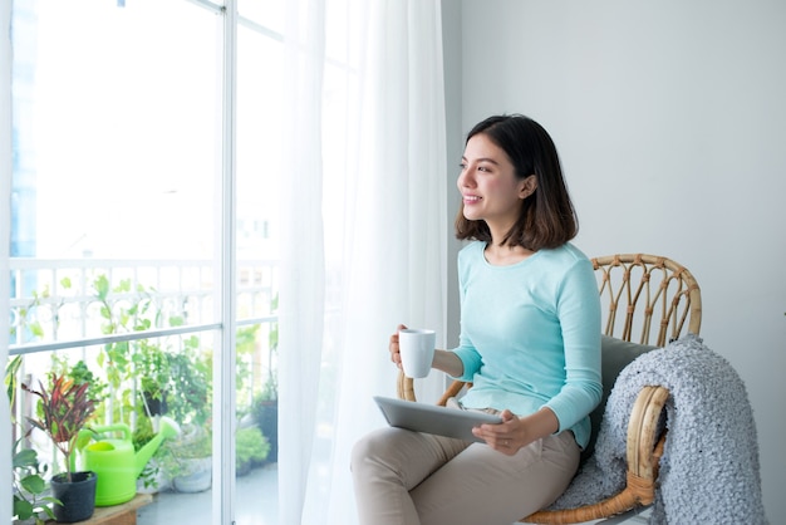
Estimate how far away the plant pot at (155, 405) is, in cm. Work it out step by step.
Endpoints: (143, 404), (167, 404)
Actual size ≈ 6.5 cm
Size in pixels = 167 − 143 = 24 px
Focal length ≈ 660 px
Distance = focal length × actual size / size in pixels = 660 × 6.5 / 24 = 178.8 cm
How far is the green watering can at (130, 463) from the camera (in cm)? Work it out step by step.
Endpoints: (78, 434), (180, 433)
Actual size ≈ 25.4 cm
Size in pixels = √((180 − 78)² + (434 − 433)²) = 102 px
Distance = focal length × actual size / size in pixels = 660 × 25.4 / 102 = 164.4 cm
